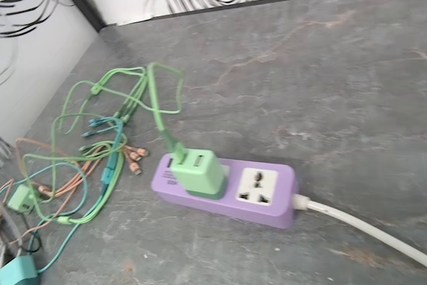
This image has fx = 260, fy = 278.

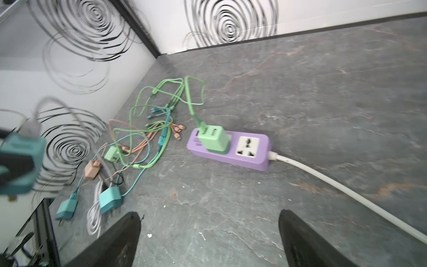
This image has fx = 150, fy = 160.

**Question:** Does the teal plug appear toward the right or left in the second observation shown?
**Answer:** left

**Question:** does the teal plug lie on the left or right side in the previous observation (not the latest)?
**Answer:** left

